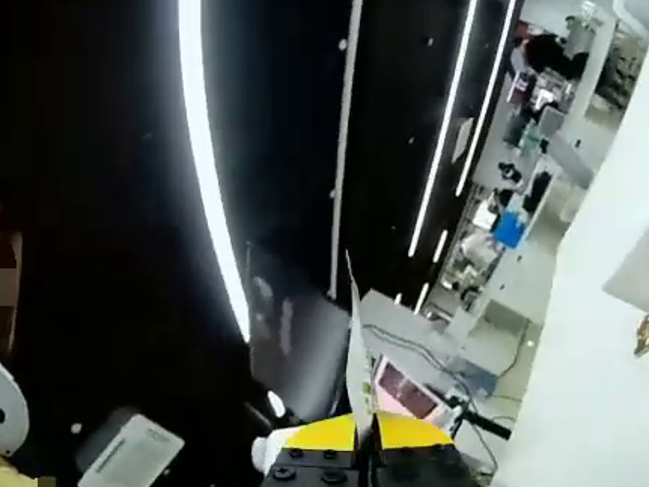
Q: I'm trying to figure out how much farther back the surface at 359,142 is than the surface at 152,128. Any idea? Answer in a sentence.
A: Depth difference is 161 centimetres.
Q: The surface at 365,64 — depth? Answer in a sentence.
A: The camera is 281 centimetres from the surface at 365,64.
Q: What is the distance between the camera and the surface at 494,293? Tell me briefly.
A: Around 275 centimetres.
